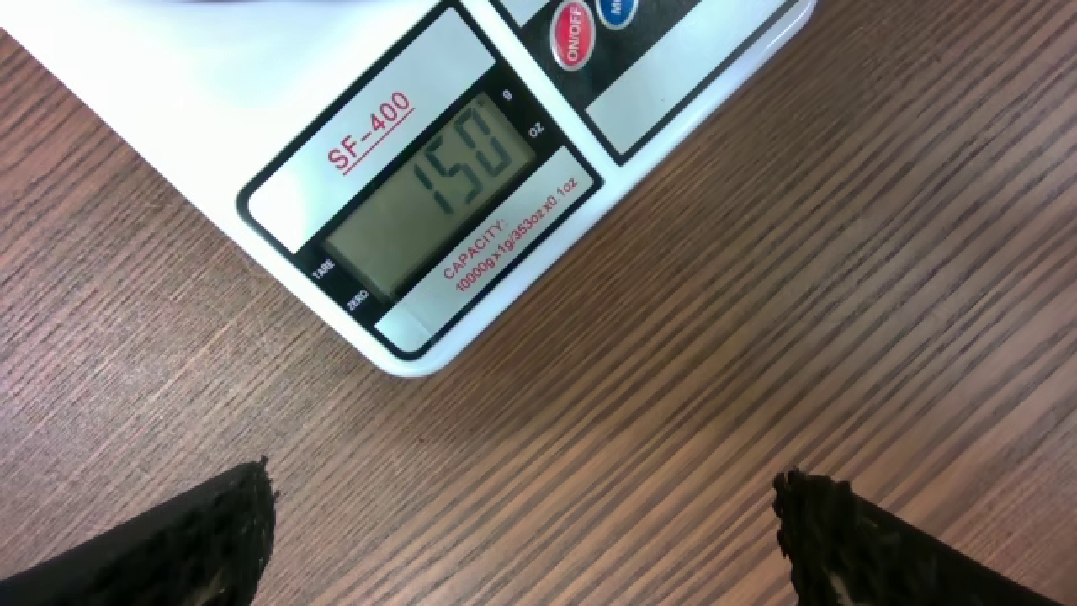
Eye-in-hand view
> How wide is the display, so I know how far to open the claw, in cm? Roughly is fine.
2 cm
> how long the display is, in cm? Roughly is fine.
5 cm
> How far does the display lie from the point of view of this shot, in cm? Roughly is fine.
13 cm
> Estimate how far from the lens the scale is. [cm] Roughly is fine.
12 cm
